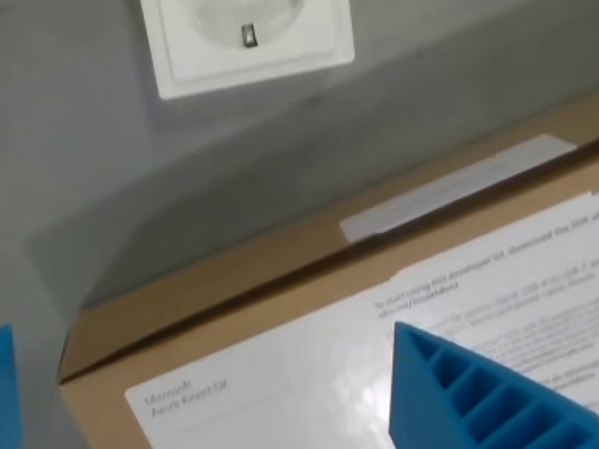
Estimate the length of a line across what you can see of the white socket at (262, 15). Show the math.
Actual span: about 6.0 cm
Edges: (147, 28), (349, 6)
Apparent span = sqrt((349 - 147)^2 + (28 - 6)^2) = 203 px
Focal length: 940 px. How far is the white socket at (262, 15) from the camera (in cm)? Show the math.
Distance from the camera = focal length * actual span / apparent span = 940 * 6.0 / 203 = 27.8 cm
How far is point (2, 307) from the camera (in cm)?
37.3
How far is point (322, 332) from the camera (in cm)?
31.2
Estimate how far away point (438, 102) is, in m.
0.343
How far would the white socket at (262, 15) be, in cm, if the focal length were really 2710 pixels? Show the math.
Distance from the camera = focal length * actual span / apparent span = 2710 * 6.0 / 203 = 80.1 cm
